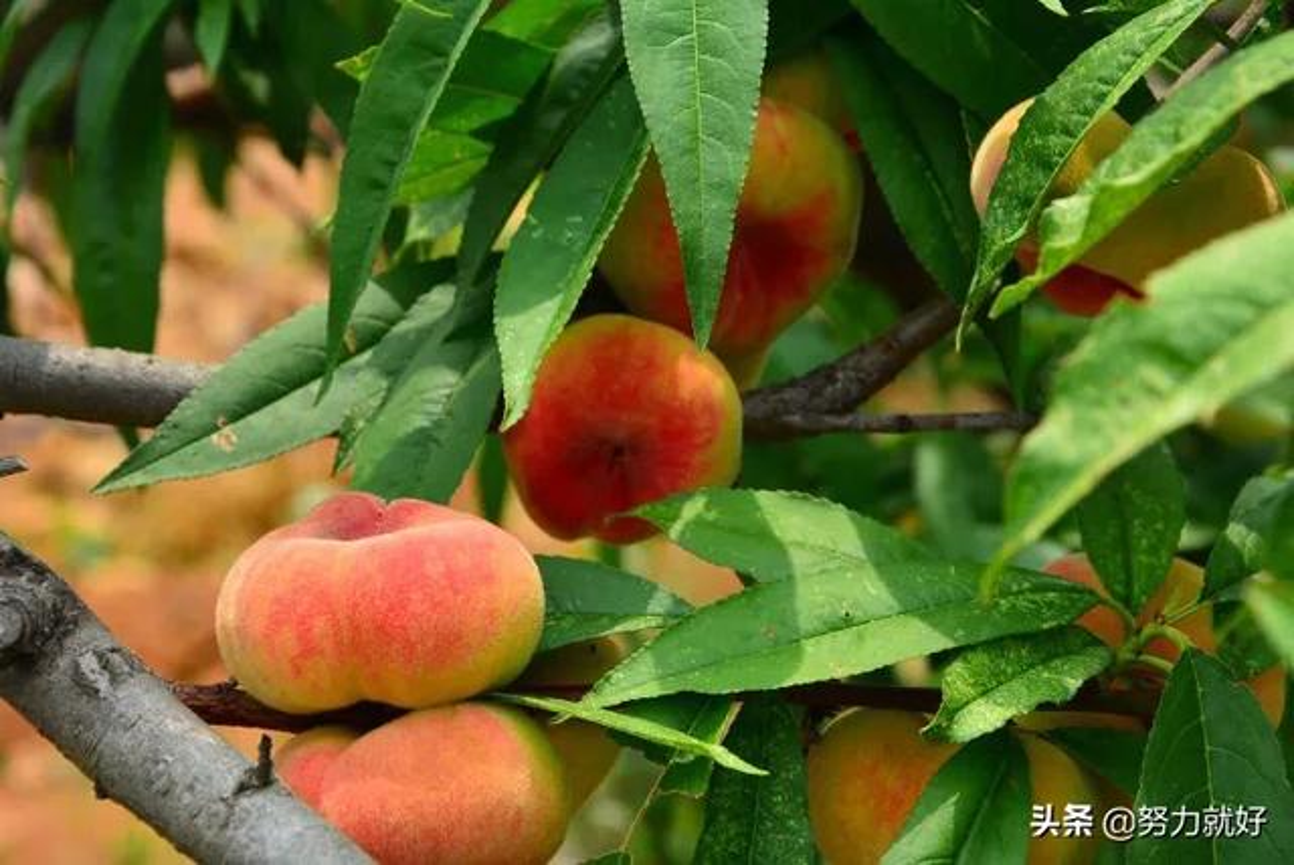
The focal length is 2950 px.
Please tell me how long the peach @ (379, 607) is. Answer: around 7.3 centimeters
If I'm looking through this camera, how far away is the green leaf @ (836, 627)? Answer: 65.9 centimeters.
please estimate depth for the twig @ (819, 698) Answer: Roughly 70.0 centimeters.
